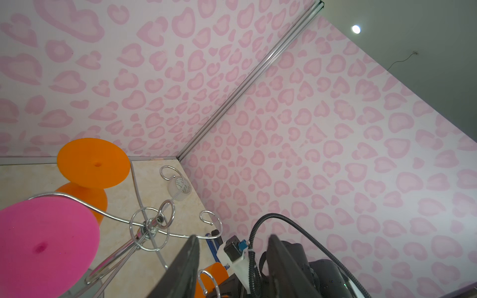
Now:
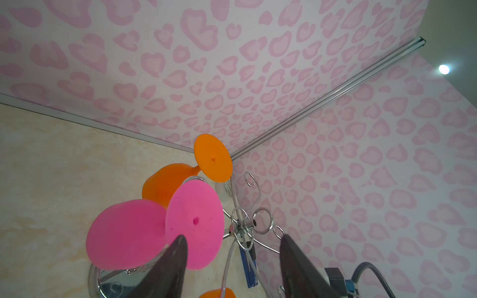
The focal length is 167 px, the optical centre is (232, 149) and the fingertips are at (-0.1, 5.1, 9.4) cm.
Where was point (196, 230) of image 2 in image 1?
[41, 258]
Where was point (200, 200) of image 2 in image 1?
[49, 221]
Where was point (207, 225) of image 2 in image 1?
[64, 247]
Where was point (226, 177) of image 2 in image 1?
[119, 180]
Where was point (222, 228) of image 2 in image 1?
[96, 242]
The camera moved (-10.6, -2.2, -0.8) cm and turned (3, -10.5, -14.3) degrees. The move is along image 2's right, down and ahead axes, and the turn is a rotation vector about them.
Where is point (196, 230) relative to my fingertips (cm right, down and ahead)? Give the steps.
Same point in image 1: (41, 258)
Lens distortion: small
Without the rotation = (41, 258) rotated by (-3, 10.5, 14.3) degrees = (79, 210)
Disparity in x = 79 − 196 = -117 px
Pixels from centre = 79 − 232 = -153 px
Depth = (focal length × move right − pixels from centre × move ahead) ÷ disparity = (167 × (-10.6) − (-153) × (-0.8)) ÷ (-117) = (-1770.2 − 122.4) ÷ (-117) = -1892.6 ÷ (-117) = 16.2 cm
Right of the camera ≈ -3.4 cm
Down from the camera ≈ 7.4 cm
From the fingertips = (right, down, depth) − fingertips = (-3.4, 7.4, 16.2) − (-0.1, 5.1, 9.4) = (-3.3, 2.3, 6.8) cm
Is that point where the fingertips would close? no
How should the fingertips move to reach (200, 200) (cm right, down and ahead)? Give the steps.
Same point in image 1: (49, 221)
Lens distortion: small
Without the rotation = (49, 221) rotated by (-3, 10.5, 14.3) degrees = (93, 181)
Disparity in x = 93 − 200 = -107 px
Pixels from centre = 93 − 232 = -139 px
Depth = (focal length × move right − pixels from centre × move ahead) ÷ disparity = (167 × (-10.6) − (-139) × (-0.8)) ÷ (-107) = (-1770.2 − 111.2) ÷ (-107) = -1881.4 ÷ (-107) = 17.6 cm
Right of the camera ≈ -3.3 cm
Down from the camera ≈ 5.1 cm
From the fingertips = (right, down, depth) − fingertips = (-3.3, 5.1, 17.6) − (-0.1, 5.1, 9.4) = (-3.2, 0.0, 8.2) cm
Is that point where the fingertips would close? no
